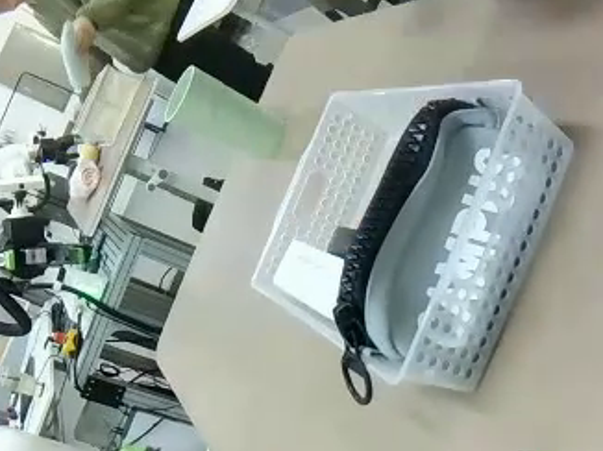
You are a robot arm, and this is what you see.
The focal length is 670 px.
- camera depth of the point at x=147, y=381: 2.426 m
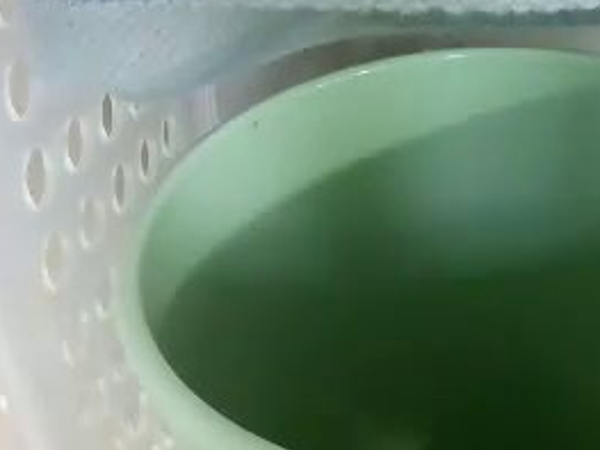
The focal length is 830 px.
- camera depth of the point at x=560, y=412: 0.142 m
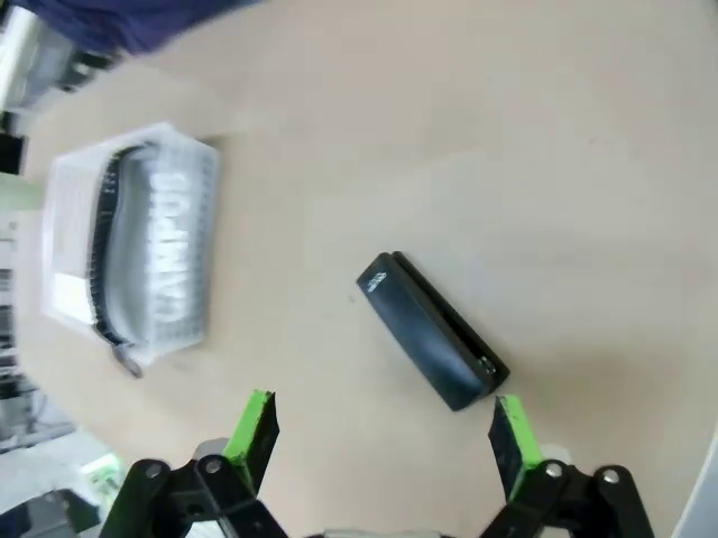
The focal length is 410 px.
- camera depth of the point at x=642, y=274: 0.221 m
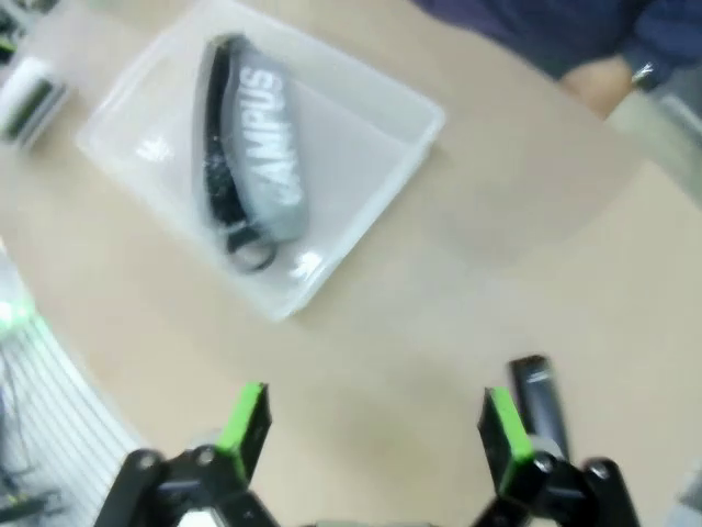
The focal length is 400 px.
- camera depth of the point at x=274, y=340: 0.362 m
